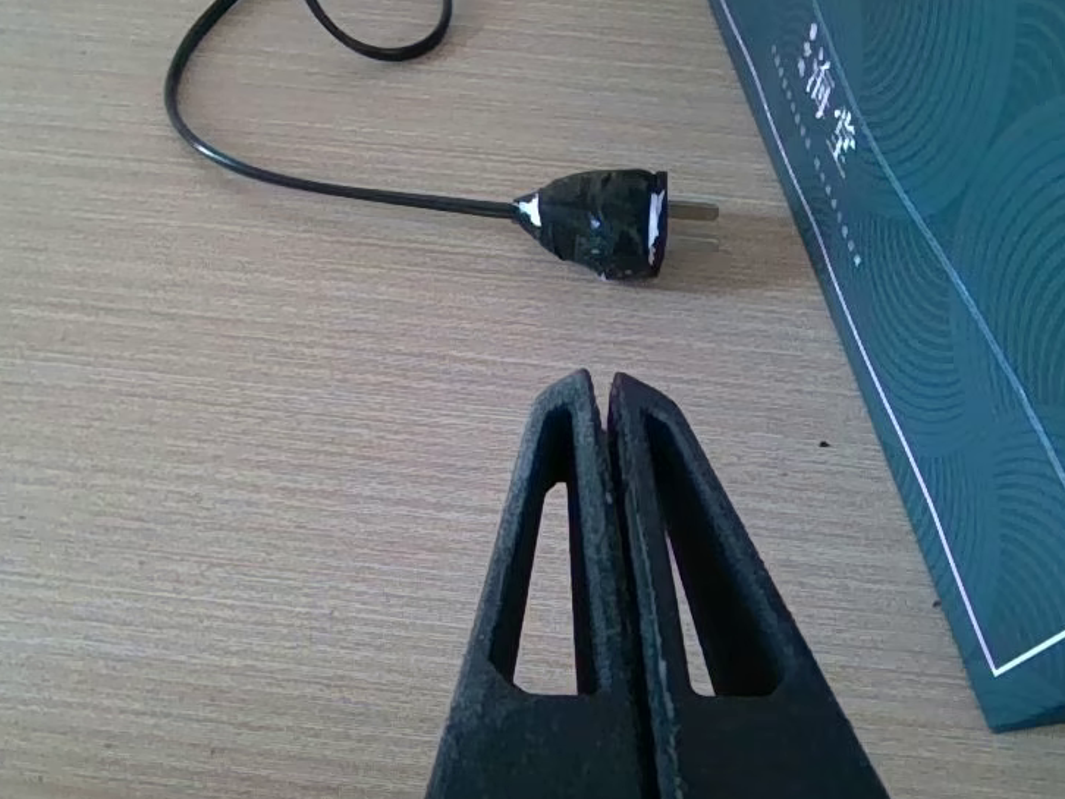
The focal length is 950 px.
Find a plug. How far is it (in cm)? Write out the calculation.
Pixel: (600, 211)
Edge pixels: (615, 170), (615, 279)
Size in pixels = 279 − 170 = 109 px
Real size ≈ 2.9 cm
Distance = focal length × real size ÷ size in pixels = 950 × 2.9 ÷ 109 = 25.3 cm
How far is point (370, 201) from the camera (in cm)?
28.6
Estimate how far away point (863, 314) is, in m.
0.249
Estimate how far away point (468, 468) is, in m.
0.246
